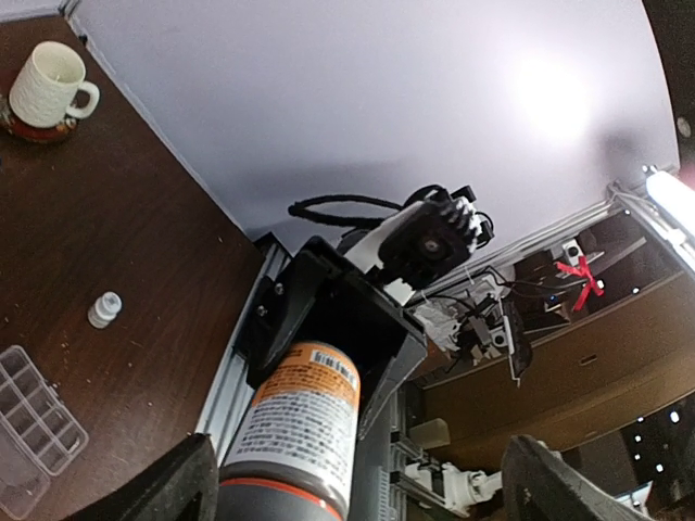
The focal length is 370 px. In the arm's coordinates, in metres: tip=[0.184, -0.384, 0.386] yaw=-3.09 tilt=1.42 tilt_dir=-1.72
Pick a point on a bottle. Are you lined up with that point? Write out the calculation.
Bottle: at (299, 417)
Going straight down, the gripper lands at: (302, 475)
Error right in the picture ≈ 0.003 m
Error up in the picture ≈ 0.026 m
Picture right, in the arm's axes = (cos(yaw), sin(yaw)) = (cos(-3.09), sin(-3.09)) = (-0.999, -0.052)
Picture up, in the arm's axes = (-sin(yaw), cos(yaw)) = (0.052, -0.999)
Move = error right · picture right + error up · picture up = 0.003 · (-0.999, -0.052) + 0.026 · (0.052, -0.999) = (-0.002, -0.026) m
Target = tip + move = (0.184, -0.384) + (-0.002, -0.026) = (0.182, -0.410) m
Distance to move = √((-0.002)² + (-0.026)²) = 0.026 m
Lined up (within 0.02 m)? 0.026 ≥ 0.02, so no
